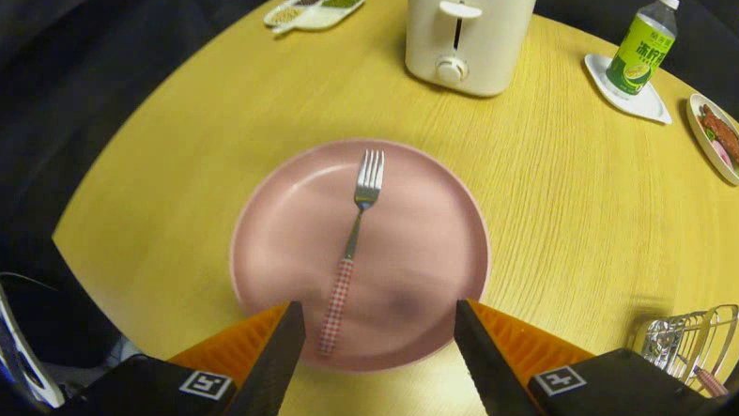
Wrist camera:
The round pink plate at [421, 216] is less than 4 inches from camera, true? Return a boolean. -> False
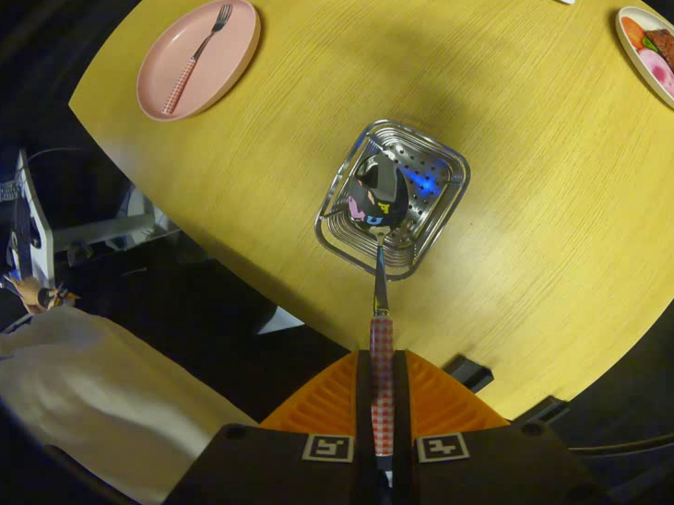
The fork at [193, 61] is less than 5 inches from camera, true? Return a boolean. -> False
